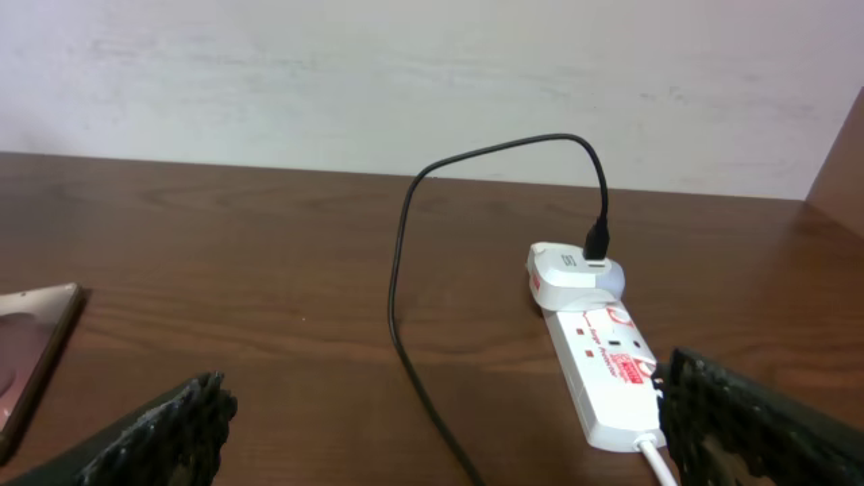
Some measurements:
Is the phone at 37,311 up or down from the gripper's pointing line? down
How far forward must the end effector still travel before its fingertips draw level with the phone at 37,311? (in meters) 0.203 m
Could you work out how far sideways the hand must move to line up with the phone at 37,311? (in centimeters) 29.8 cm to the left
